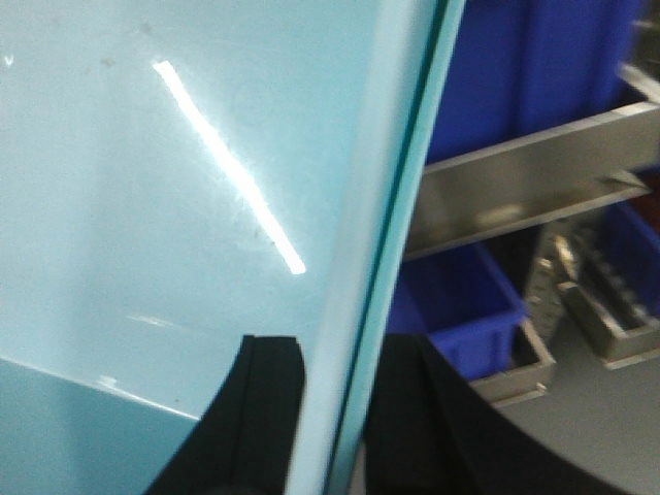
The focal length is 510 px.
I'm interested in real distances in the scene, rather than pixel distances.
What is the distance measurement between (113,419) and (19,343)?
58 mm

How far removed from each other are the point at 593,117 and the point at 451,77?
129 millimetres

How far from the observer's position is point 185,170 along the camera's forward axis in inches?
7.82

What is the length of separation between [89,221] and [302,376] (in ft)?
0.510

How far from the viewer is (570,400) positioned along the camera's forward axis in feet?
3.497

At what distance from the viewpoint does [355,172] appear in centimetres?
11.4

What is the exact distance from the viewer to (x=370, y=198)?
0.113 m

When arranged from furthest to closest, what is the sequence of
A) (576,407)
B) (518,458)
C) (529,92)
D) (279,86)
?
(576,407) → (529,92) → (279,86) → (518,458)

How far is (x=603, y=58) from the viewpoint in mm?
386

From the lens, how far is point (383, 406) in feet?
0.285

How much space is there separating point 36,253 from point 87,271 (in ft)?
0.085

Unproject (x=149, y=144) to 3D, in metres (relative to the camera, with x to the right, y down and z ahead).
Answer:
(-0.071, -0.033, 0.200)

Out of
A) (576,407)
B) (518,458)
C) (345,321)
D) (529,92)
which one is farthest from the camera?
(576,407)

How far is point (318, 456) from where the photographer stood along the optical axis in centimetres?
10.3

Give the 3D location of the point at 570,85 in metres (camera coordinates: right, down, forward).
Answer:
(0.190, -0.113, 0.400)

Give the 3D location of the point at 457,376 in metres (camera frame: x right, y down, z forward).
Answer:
(0.023, 0.027, 0.091)

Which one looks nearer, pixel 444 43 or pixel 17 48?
pixel 444 43

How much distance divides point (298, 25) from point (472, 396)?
15.6cm

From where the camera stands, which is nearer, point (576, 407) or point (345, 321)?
point (345, 321)

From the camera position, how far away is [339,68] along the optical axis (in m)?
0.194

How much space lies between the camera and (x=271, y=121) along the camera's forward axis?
192 millimetres

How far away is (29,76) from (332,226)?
0.138 meters

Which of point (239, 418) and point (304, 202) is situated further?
point (304, 202)
